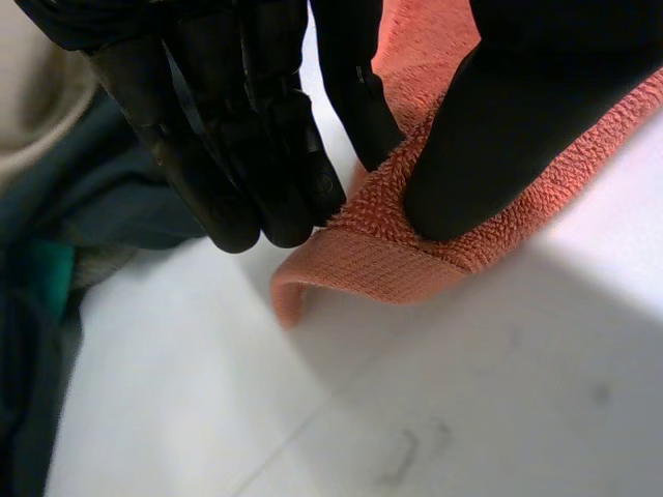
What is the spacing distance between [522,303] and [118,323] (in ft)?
0.674

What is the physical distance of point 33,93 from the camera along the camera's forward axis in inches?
7.77

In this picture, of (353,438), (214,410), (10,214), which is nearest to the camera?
(353,438)

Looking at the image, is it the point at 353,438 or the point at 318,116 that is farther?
the point at 318,116

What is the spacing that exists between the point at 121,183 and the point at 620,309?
8.29 inches

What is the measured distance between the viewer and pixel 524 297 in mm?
121

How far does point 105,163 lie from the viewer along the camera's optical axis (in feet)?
0.649

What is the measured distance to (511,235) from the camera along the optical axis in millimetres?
119

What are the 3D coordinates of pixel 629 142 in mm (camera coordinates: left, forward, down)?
(-93, 127, -35)

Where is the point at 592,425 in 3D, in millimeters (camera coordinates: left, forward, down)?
(-63, 97, 42)

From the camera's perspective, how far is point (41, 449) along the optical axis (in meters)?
0.195

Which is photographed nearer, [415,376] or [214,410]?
[415,376]

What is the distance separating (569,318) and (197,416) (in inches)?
5.46

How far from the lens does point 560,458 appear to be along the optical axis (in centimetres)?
9.7

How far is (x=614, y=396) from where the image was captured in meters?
0.098

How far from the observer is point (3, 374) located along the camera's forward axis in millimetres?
192

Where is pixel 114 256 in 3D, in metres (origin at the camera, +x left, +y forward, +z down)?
(0.133, 0.247, 0.003)

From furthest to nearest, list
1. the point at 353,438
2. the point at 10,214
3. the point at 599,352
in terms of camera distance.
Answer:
the point at 10,214 > the point at 353,438 > the point at 599,352

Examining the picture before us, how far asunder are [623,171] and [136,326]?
223 millimetres

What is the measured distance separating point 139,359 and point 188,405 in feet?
0.160

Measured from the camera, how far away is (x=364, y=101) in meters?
0.137

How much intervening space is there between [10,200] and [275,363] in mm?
151
